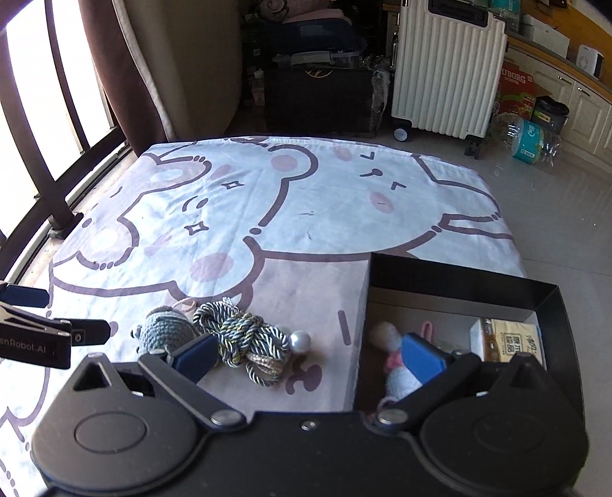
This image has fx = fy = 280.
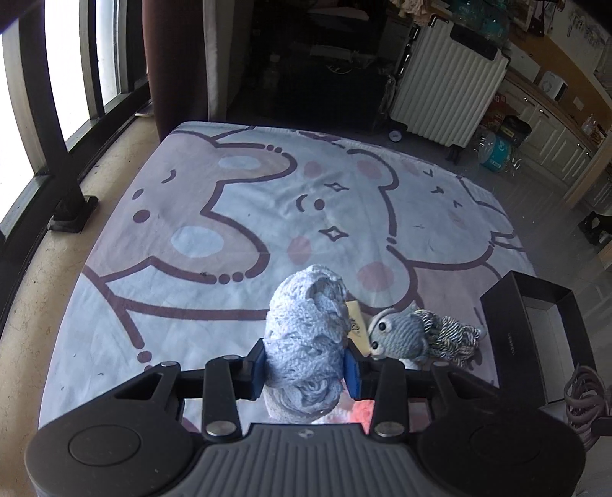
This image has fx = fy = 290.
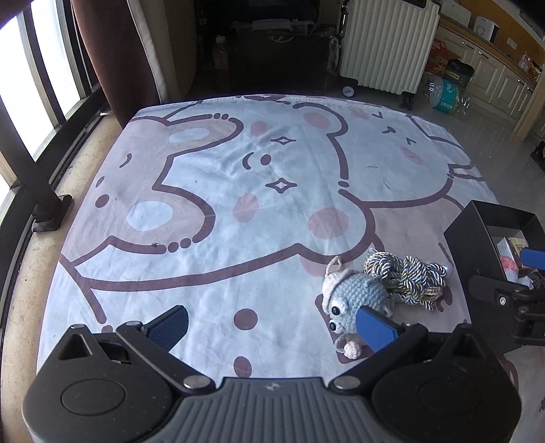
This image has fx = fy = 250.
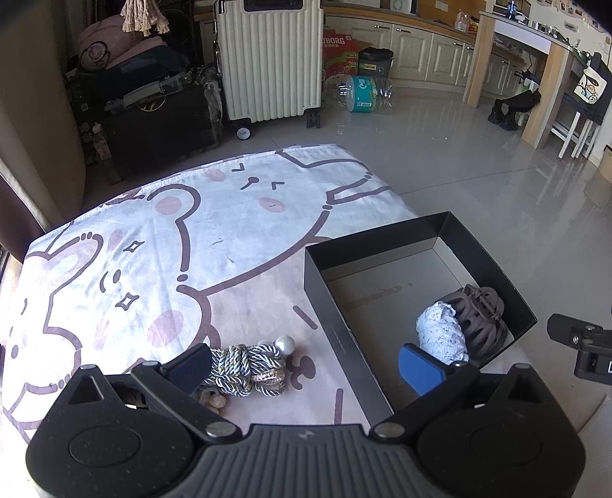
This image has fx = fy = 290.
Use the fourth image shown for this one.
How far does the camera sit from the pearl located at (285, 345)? 253 mm
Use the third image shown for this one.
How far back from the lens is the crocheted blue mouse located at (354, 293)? 186 mm
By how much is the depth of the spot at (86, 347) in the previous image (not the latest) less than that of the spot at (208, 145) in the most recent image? 758 mm
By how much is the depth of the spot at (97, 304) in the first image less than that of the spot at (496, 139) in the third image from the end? 679 mm
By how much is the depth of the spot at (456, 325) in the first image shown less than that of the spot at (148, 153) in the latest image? 480 mm
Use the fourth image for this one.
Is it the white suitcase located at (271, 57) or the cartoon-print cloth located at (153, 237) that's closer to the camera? the cartoon-print cloth
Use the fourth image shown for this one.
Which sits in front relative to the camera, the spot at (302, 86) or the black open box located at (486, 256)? the black open box located at (486, 256)
